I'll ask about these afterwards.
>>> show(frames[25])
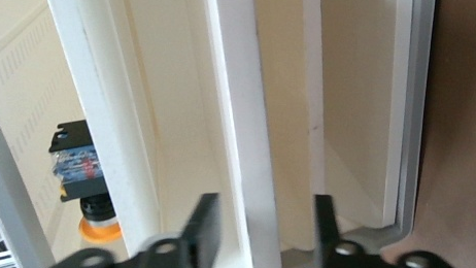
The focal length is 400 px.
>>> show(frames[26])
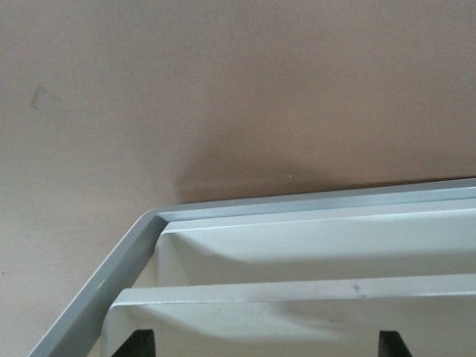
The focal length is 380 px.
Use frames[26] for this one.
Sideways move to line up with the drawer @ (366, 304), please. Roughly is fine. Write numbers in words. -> right by five centimetres
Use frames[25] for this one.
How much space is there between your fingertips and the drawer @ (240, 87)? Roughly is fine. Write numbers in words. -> seven centimetres
